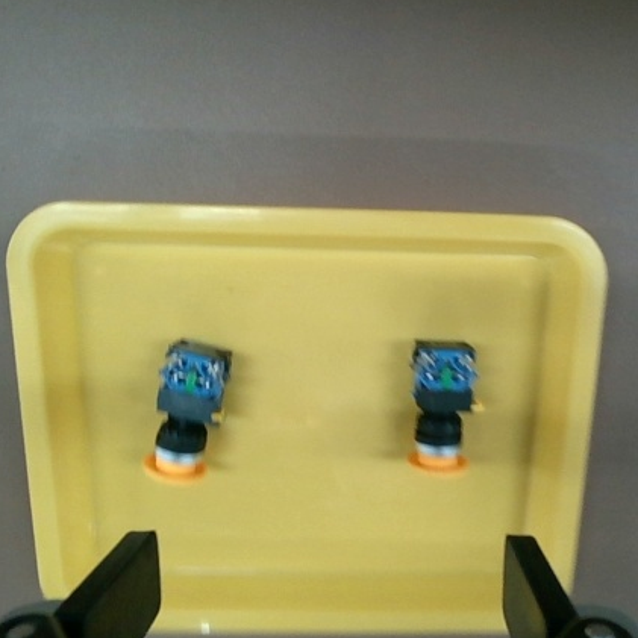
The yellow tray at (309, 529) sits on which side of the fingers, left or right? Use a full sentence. Measured against the claw, the yellow tray at (309, 529) lies left.
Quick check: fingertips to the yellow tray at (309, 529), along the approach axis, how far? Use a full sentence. In the gripper's forward direction, the gap from the tips to the yellow tray at (309, 529) measures 218 mm.
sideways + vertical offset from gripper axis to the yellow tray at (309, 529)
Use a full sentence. The in-plane displacement from the gripper axis to the yellow tray at (309, 529) amounts to 32 mm to the left and 97 mm down.
